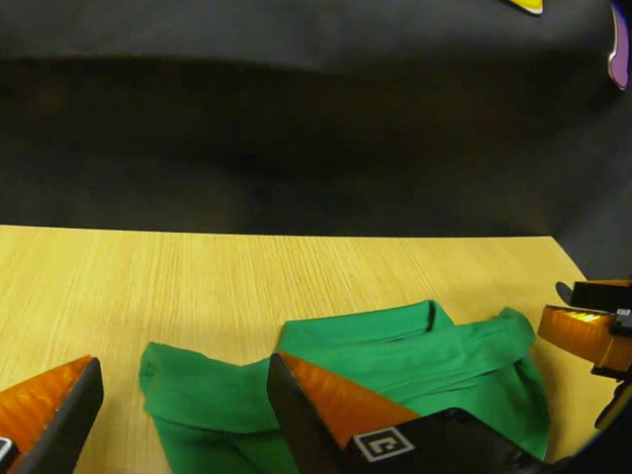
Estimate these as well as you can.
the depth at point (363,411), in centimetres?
10.0

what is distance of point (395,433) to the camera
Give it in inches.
3.0

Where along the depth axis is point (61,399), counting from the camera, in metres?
0.071

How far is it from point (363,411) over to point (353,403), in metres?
0.007

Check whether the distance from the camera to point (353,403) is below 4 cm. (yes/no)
no

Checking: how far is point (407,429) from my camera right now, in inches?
3.1

